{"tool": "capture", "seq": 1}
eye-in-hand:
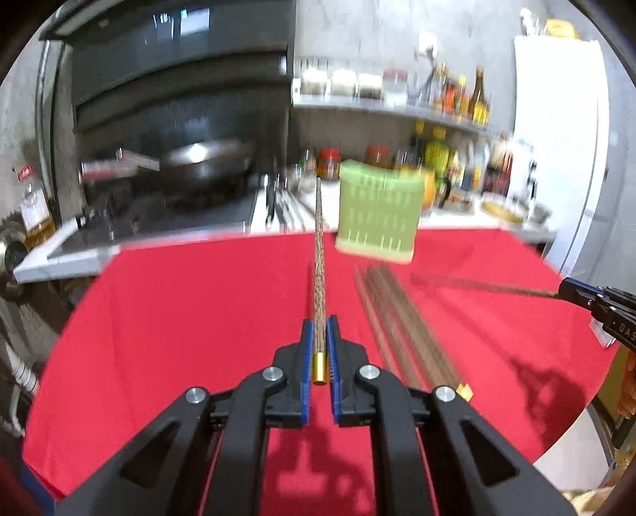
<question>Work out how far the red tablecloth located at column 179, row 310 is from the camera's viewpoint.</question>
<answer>290 mm</answer>
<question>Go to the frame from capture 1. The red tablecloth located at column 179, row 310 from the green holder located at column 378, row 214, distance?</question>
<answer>328 mm</answer>
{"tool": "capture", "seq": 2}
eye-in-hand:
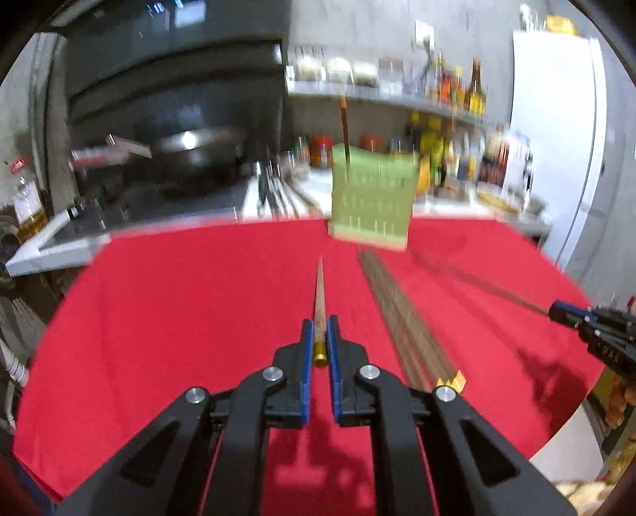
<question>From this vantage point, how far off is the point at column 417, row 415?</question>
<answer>65 mm</answer>
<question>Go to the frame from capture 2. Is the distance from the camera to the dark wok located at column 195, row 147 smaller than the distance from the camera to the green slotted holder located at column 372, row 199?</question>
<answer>no</answer>
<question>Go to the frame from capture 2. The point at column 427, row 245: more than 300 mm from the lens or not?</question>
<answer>yes</answer>
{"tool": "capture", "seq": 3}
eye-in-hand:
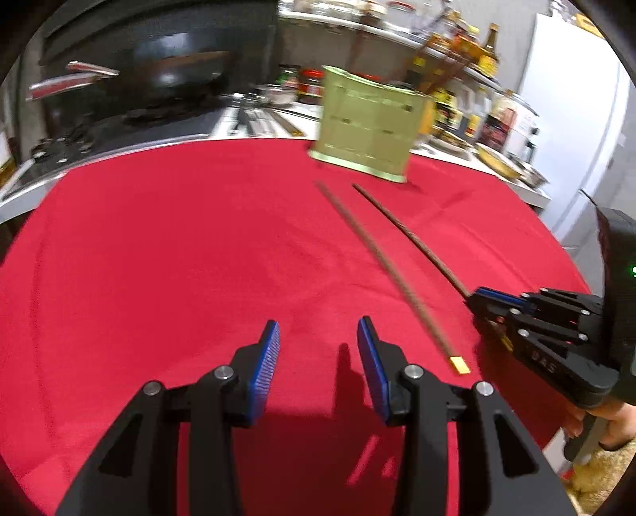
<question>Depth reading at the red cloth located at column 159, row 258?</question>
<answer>168 mm</answer>
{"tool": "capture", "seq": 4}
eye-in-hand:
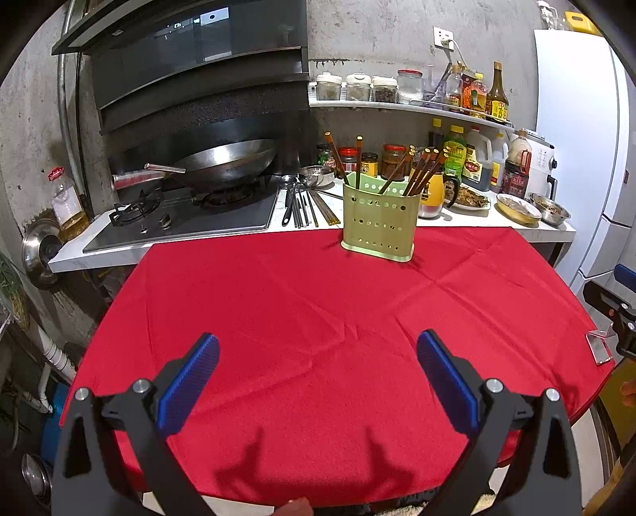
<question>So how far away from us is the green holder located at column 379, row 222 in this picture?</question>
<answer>415 mm</answer>
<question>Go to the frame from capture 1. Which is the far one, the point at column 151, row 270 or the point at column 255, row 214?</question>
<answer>the point at column 255, row 214</answer>
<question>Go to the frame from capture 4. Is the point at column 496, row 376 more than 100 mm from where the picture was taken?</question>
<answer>yes</answer>
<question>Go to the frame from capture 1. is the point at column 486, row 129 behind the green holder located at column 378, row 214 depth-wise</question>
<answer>yes</answer>
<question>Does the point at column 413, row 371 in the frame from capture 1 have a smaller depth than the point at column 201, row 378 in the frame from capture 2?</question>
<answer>no</answer>
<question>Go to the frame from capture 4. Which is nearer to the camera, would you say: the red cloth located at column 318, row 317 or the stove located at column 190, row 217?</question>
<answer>the red cloth</answer>
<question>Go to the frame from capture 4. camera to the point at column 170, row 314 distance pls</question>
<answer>348 mm</answer>
